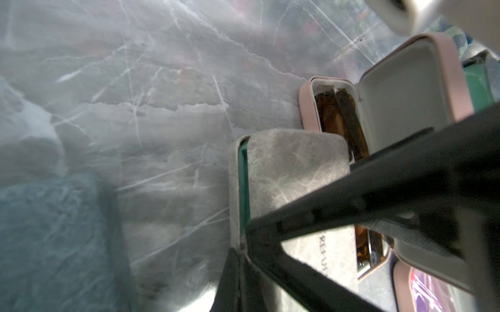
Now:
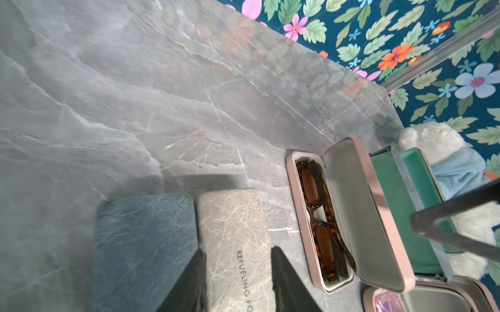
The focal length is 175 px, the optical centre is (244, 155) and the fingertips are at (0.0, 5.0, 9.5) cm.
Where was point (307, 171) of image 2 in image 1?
[332, 108]
